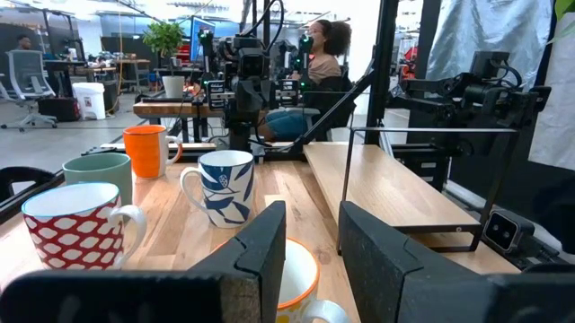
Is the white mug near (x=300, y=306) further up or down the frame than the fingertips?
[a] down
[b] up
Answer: [a]
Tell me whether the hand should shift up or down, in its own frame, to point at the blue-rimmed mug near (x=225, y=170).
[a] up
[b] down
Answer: [b]
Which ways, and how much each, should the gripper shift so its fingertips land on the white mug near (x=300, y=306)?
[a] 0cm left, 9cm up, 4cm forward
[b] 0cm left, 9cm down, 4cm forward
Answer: [b]
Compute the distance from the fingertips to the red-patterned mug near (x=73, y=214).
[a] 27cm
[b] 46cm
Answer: [a]
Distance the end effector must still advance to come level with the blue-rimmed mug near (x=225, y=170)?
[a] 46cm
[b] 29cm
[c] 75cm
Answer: [b]
